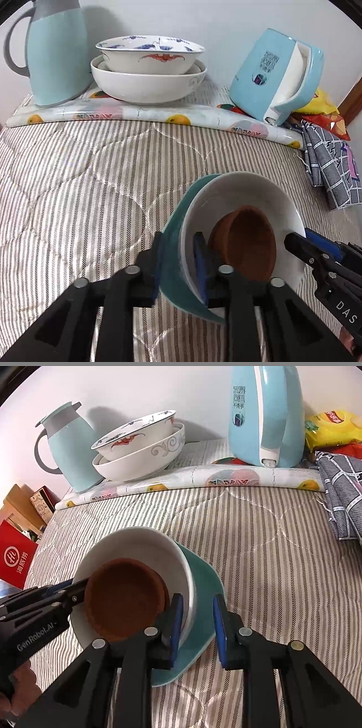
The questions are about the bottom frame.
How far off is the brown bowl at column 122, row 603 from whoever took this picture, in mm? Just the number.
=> 135
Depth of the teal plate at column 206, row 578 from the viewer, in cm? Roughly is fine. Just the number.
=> 15
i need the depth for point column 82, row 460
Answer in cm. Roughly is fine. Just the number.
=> 32
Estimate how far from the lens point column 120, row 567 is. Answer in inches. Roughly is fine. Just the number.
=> 6
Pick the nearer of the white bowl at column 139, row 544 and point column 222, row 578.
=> white bowl at column 139, row 544
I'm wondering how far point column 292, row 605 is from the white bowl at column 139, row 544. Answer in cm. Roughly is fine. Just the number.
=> 17
